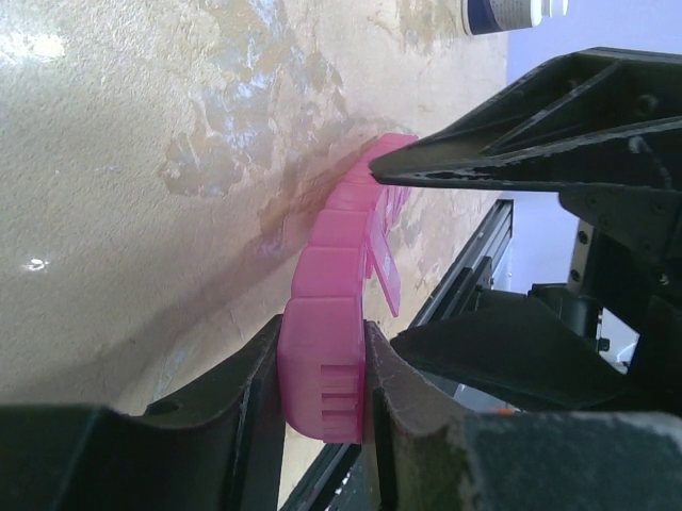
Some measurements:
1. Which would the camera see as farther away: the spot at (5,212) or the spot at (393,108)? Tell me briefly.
That's the spot at (393,108).
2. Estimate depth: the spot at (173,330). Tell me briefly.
Depth: 14.9cm.
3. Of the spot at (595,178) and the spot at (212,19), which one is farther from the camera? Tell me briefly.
The spot at (212,19) sits farther back.
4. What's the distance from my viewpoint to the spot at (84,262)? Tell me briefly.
It's roughly 11.9cm from the lens.
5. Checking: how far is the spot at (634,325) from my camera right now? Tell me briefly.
16.7cm or so.
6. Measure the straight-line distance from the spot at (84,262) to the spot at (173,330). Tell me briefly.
~4.1cm
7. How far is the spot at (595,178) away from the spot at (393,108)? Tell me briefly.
About 19.8cm apart.
